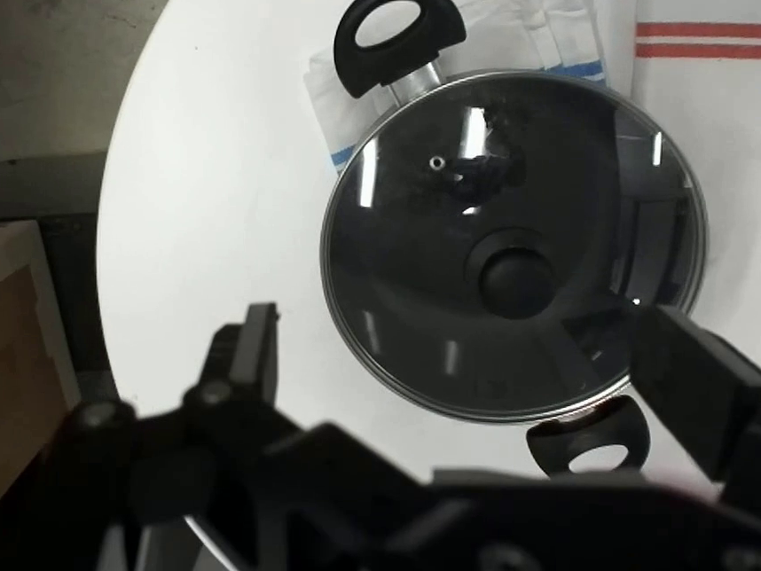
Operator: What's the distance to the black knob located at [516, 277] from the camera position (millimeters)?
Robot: around 379 mm
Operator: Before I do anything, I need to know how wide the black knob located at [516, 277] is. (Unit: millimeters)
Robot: around 44 mm
